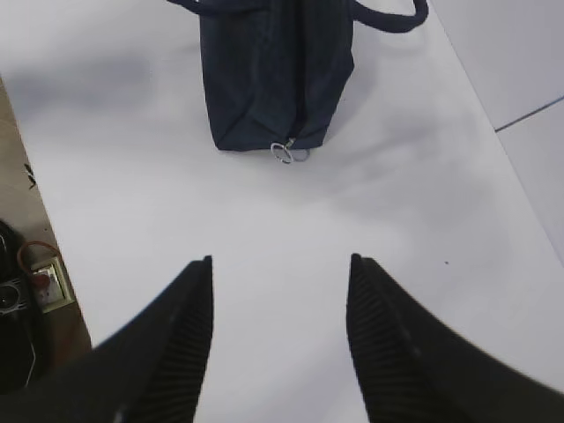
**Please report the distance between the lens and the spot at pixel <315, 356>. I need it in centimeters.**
47.3 centimeters.

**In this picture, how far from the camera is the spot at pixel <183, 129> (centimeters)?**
49.5 centimeters.

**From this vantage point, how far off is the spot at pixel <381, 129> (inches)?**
22.7 inches.

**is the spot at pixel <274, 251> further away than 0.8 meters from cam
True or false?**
False.

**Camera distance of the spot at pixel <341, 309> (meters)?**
0.496 meters.

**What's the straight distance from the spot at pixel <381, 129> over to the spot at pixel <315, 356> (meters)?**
0.299 meters.

